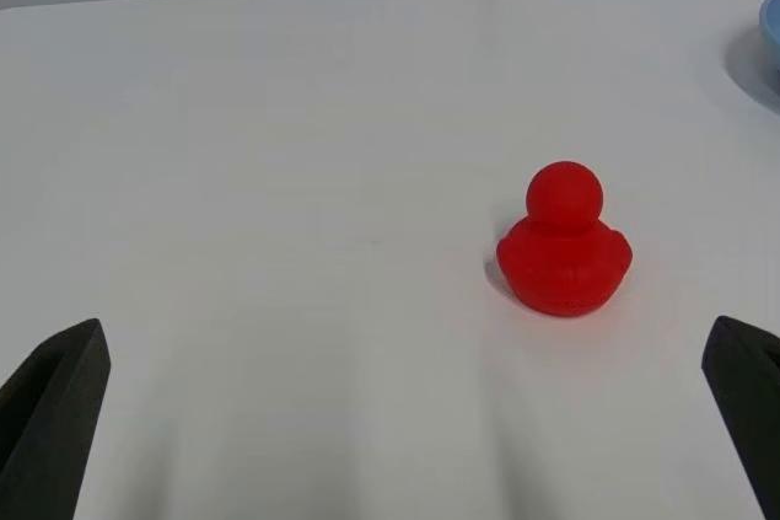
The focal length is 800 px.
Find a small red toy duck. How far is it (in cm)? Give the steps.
Location: (566, 253)
Endpoints: (535, 309), (600, 186)
Apparent size = √((600 - 535)² + (309 - 186)²) = 139 px
True size ≈ 4.8 cm
Depth = focal length × true size / apparent size = 800 × 4.8 / 139 = 27.6 cm
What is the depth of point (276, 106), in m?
0.421
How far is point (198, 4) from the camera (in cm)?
55.4
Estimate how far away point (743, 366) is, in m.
0.107
